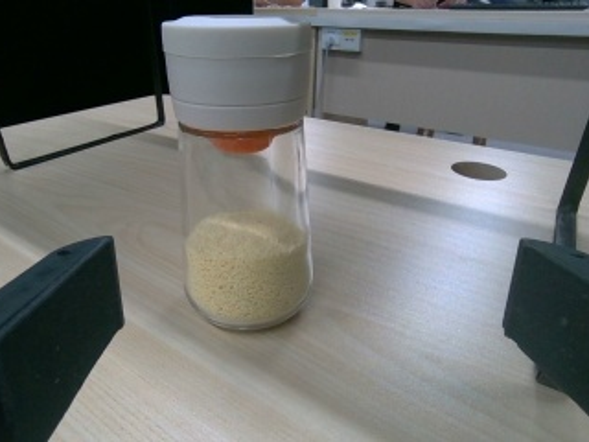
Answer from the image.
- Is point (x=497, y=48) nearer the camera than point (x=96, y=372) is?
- No
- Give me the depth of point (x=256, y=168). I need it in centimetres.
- 15.1 cm
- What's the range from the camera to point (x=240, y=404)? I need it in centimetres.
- 16.6 cm
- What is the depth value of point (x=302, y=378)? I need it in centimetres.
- 17.9 cm
